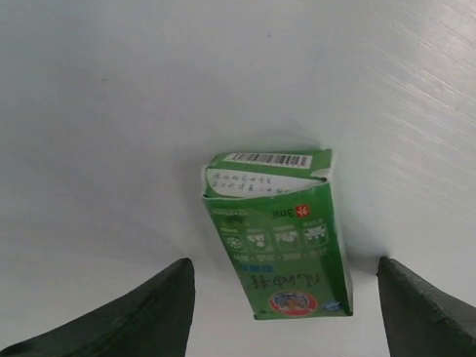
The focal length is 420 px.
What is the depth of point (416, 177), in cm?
12.3
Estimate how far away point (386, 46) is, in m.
0.097
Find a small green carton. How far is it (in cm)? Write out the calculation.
Pixel: (280, 234)
Edge pixels: (223, 243), (338, 227)
Apparent size = √((338 − 223)² + (243 − 227)²) = 116 px
Actual size ≈ 3.3 cm
Depth = focal length × actual size / apparent size = 420 × 3.3 / 116 = 11.9 cm
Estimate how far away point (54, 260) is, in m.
0.153
